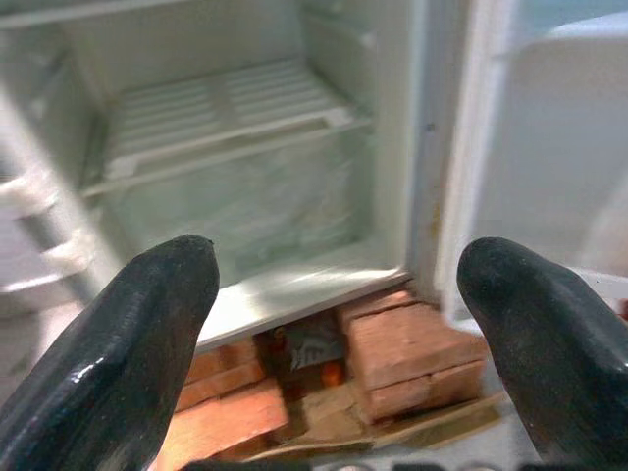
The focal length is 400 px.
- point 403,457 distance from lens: 63 cm
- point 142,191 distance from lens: 48 cm
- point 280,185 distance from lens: 55 cm
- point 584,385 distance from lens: 6 cm
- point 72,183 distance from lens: 44 cm
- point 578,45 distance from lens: 28 cm
